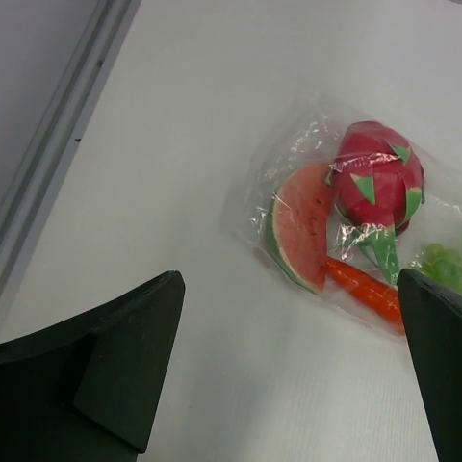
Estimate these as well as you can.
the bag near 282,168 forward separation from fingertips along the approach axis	26.4 centimetres.
